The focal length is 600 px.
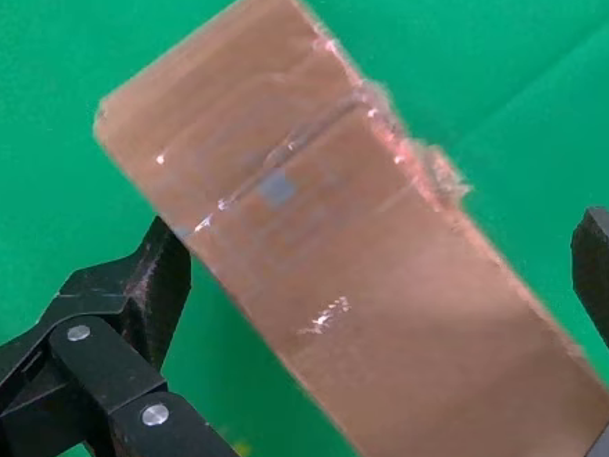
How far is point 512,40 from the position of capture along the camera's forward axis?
0.36m

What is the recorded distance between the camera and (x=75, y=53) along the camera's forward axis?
0.35 meters

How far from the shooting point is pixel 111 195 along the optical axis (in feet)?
1.18

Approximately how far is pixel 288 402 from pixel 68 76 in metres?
0.23

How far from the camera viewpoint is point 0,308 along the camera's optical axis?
1.191 feet

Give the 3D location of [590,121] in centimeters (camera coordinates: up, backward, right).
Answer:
(6.8, -36.8, 18.2)

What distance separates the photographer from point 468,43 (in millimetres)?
360

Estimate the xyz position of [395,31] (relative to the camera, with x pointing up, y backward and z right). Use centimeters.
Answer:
(12.0, -35.7, 5.5)

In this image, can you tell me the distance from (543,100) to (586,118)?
3.1 centimetres

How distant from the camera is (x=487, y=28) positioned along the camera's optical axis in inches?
14.16

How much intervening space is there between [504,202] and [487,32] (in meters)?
0.11

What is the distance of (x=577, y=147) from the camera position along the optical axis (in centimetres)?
36.9

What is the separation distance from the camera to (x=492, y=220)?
0.37 meters

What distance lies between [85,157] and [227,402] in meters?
0.17

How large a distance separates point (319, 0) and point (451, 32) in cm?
8.3

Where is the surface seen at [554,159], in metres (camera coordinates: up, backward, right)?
(0.043, -0.369, 0.158)

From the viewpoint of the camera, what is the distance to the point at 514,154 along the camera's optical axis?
368 millimetres
